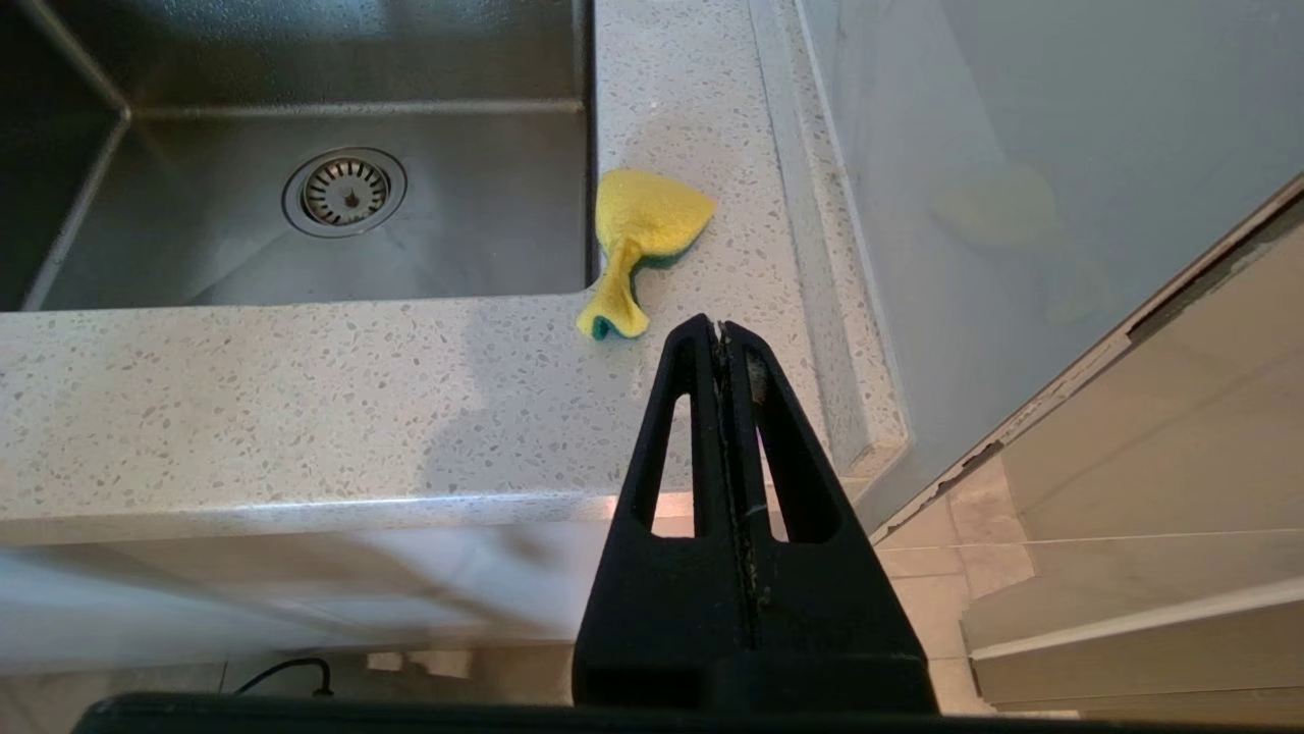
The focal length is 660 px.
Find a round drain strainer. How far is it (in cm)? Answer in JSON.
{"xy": [346, 187], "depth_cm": 62.0}
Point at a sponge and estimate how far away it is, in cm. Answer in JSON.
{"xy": [654, 212], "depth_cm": 29.4}
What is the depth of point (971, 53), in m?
0.18
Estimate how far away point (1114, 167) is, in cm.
13.8
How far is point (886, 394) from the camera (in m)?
0.23
